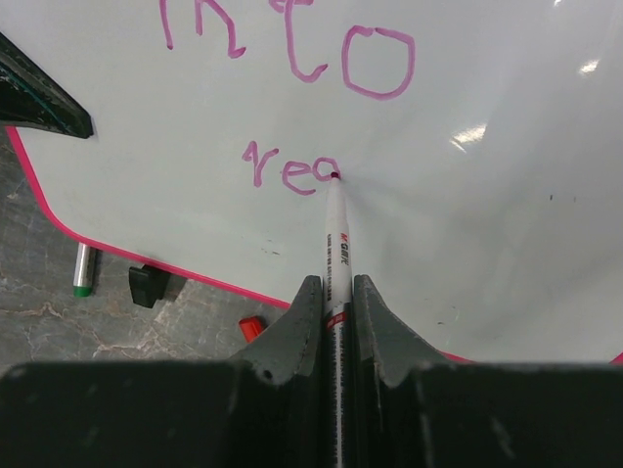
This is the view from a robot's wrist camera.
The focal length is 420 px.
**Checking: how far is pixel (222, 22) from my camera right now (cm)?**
16.0 centimetres

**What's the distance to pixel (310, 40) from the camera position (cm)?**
15.4 centimetres

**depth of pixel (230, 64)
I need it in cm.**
17.0 centimetres

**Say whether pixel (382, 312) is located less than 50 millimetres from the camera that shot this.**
nope

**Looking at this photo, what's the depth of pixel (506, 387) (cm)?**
3.2 centimetres

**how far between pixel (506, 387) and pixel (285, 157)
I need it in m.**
0.169 metres

